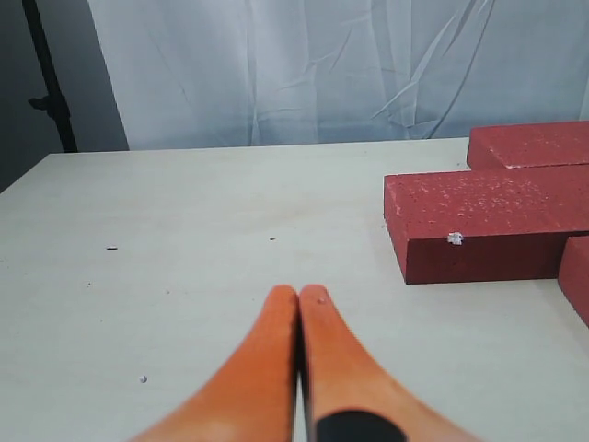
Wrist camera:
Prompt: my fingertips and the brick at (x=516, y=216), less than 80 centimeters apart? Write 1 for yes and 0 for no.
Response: 1

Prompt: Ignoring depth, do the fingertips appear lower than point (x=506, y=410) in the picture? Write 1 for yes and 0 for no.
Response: 0

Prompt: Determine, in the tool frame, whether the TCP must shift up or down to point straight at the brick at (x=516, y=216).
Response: down

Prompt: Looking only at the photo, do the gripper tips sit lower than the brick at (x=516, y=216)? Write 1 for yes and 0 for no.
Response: 1

